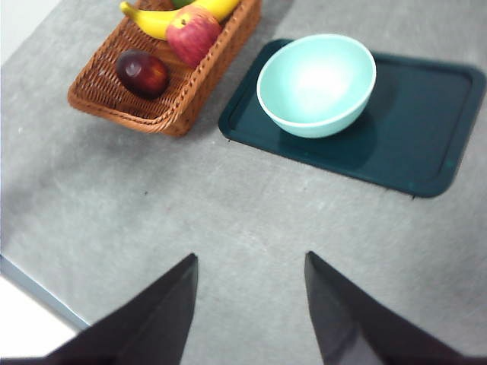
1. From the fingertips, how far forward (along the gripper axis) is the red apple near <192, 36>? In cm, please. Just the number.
36.1
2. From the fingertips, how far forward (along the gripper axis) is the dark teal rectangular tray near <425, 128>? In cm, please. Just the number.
24.3
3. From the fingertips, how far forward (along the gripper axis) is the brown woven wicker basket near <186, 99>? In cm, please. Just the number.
29.4
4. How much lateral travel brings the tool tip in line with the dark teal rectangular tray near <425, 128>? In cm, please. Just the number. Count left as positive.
-17.9
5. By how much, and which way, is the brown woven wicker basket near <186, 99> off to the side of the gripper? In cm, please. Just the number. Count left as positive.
+7.3
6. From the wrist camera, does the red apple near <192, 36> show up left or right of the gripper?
left
